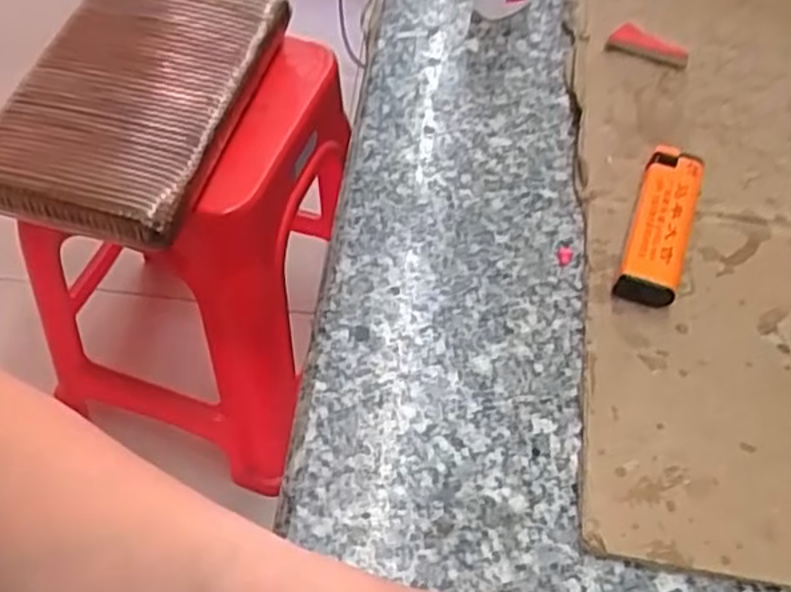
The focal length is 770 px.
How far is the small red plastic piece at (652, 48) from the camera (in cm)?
38.8
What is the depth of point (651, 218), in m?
0.317
